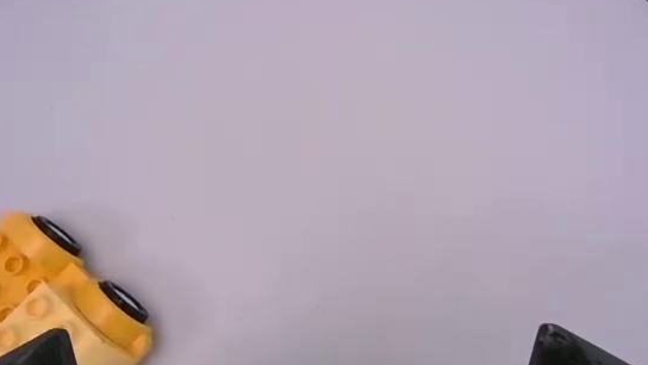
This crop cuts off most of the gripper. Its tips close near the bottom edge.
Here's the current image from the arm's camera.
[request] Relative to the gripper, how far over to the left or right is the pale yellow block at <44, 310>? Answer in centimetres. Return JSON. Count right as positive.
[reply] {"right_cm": -10.6}
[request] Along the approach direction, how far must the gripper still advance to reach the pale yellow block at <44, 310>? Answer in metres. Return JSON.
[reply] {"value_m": 0.076}
